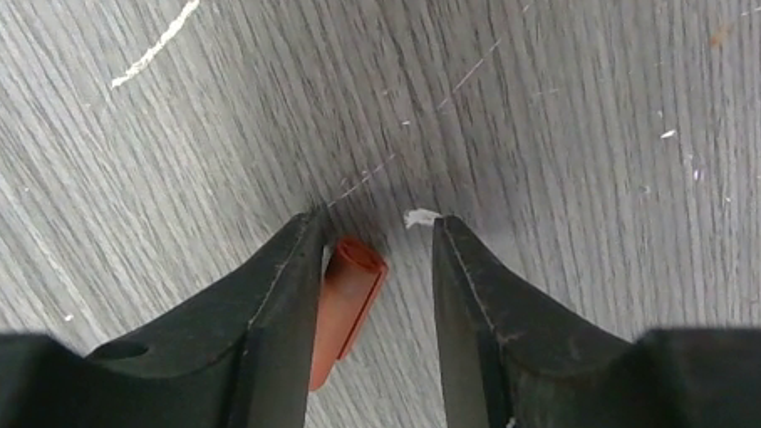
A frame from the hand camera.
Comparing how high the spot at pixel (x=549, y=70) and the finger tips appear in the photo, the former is higher.
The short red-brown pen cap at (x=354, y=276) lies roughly 0.013m from the fingertips.
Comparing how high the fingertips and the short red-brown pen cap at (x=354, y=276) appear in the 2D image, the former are higher.
